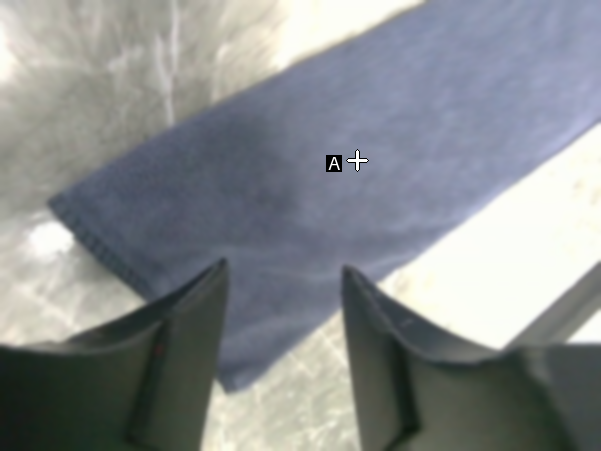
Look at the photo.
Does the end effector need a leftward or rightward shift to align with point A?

Right!

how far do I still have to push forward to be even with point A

Roughly 66 mm.

